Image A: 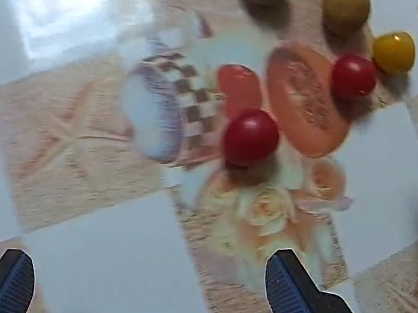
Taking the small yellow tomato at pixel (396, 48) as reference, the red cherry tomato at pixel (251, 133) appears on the left side in the photo.
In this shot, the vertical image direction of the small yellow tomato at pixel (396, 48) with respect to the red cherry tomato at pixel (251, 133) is up.
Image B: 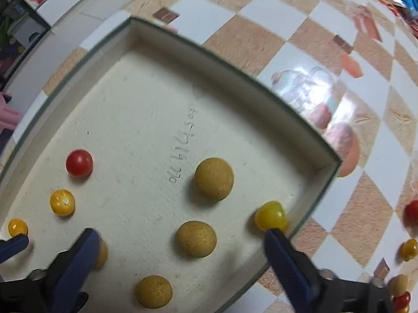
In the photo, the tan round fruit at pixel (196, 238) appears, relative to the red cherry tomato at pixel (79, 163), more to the right.
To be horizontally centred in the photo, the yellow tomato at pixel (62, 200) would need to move right.
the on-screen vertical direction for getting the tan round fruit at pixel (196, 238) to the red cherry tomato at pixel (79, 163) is up
